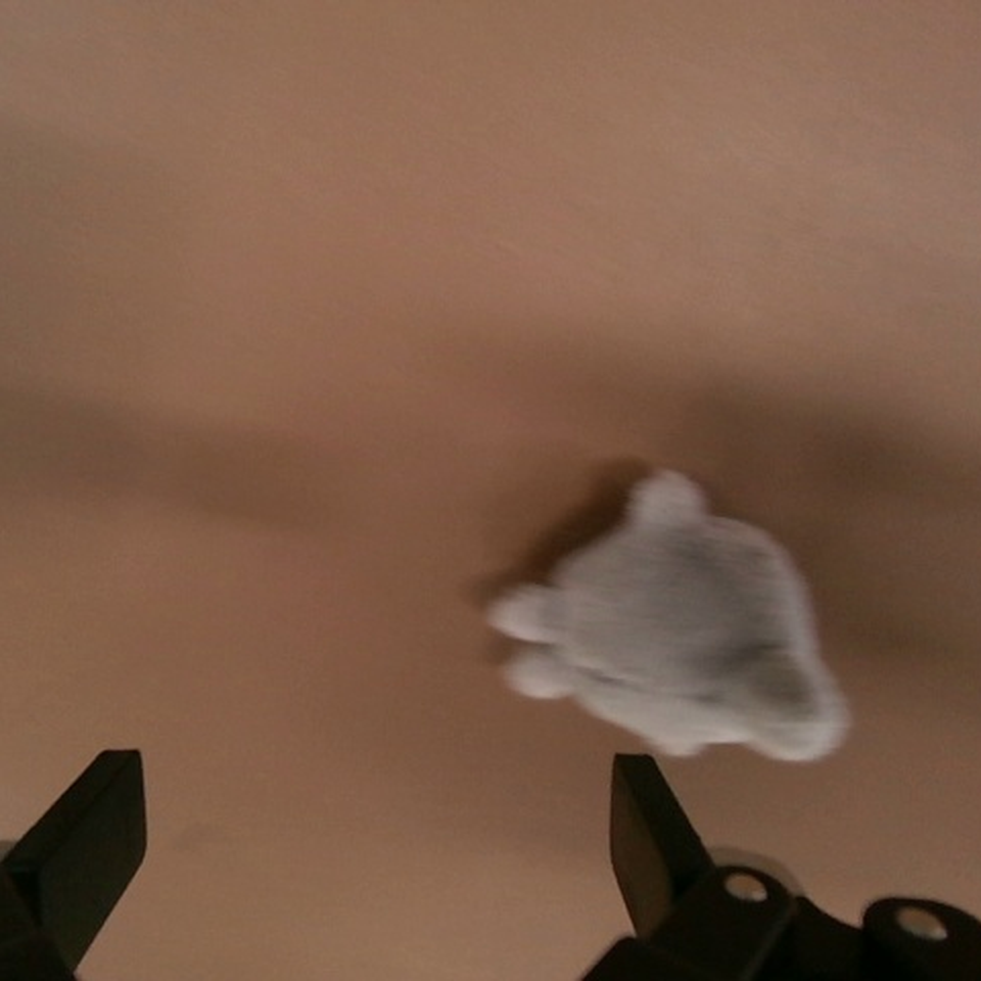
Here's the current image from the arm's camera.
Operator question: how far should I jog the arm left/right and up/down to center on the small grey plush toy located at x=673, y=624?
a) 9.9 centimeters left, then 0.6 centimeters up
b) 9.9 centimeters right, then 0.6 centimeters up
b)
Would a 6.2 centimeters advance of the TCP along its approach vector fall short of the small grey plush toy located at x=673, y=624?
a) No
b) Yes
b)
